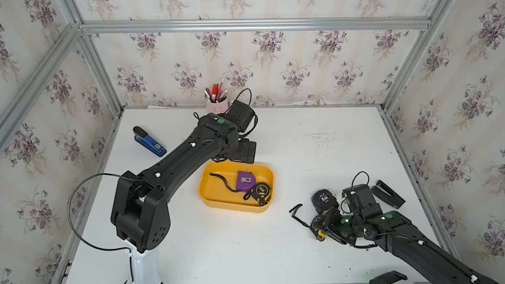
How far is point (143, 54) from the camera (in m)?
1.070
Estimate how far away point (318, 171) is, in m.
1.037
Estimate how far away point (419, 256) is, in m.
0.525
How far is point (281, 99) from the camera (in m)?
1.250
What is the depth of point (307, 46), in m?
1.063
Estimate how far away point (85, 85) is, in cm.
104.1
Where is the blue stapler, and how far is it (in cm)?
(143, 138), 107.7 cm
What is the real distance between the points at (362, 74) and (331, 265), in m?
0.750
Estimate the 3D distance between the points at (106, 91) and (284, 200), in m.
0.831
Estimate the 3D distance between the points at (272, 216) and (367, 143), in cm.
49.8
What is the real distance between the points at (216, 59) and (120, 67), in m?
0.381
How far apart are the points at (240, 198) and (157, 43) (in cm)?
63.4
